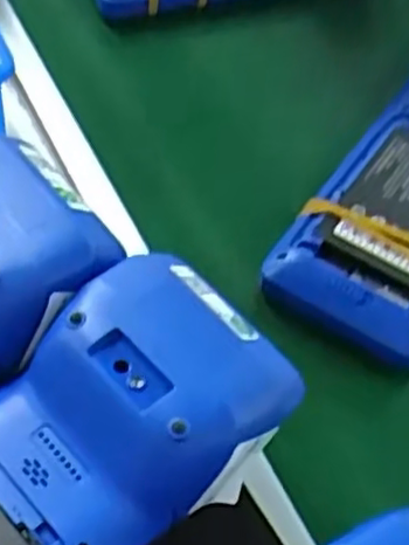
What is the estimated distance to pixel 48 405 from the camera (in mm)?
271

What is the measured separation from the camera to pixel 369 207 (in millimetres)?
381

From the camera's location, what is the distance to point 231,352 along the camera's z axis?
0.870ft

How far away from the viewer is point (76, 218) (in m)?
0.296

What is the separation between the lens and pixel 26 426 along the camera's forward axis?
0.875ft

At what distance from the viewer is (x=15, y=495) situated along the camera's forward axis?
9.95 inches

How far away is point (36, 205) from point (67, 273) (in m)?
0.030

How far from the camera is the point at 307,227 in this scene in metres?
0.367

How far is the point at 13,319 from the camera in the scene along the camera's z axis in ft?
0.917

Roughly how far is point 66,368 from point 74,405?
1.3 cm

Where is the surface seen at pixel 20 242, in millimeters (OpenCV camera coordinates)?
(-67, -11, 286)

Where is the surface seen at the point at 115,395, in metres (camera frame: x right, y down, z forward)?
(-0.030, 0.041, 0.258)

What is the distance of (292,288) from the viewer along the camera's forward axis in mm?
352

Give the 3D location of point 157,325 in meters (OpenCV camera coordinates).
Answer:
(-0.016, 0.018, 0.267)
